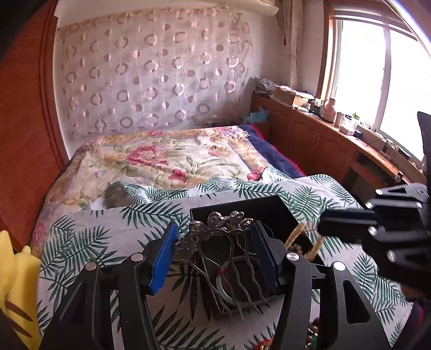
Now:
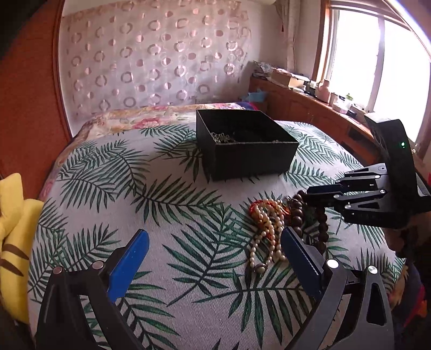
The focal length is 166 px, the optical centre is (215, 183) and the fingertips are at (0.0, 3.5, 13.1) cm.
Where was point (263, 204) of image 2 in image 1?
[269, 344]
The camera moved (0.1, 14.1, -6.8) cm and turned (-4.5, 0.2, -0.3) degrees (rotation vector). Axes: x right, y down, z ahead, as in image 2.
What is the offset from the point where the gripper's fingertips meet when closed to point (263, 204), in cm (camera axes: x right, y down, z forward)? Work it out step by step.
In image 1: (269, 344)
Lens distortion: too large to triangulate
Estimated depth ≈ 18.7 cm
Right of the camera ≈ 5.6 cm
Down from the camera ≈ 2.5 cm
Offset = (right, down, depth) − fingertips = (5.6, 2.5, 18.7) − (0.0, 3.5, 13.1) = (5.6, -1.0, 5.6) cm
Between the fingers? no
